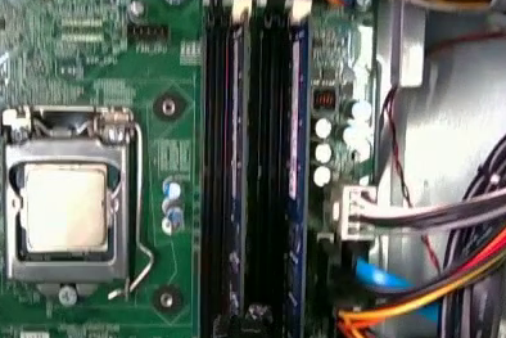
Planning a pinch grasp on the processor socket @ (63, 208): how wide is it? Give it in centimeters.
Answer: About 3.1 centimeters.
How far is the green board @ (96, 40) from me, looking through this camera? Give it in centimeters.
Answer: 19.3 centimeters.
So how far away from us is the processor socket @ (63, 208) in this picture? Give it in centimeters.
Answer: It's about 19.0 centimeters away.
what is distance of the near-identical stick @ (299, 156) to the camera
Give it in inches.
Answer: It's about 7.1 inches away.
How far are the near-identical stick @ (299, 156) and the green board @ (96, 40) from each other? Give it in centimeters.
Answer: About 8.7 centimeters apart.
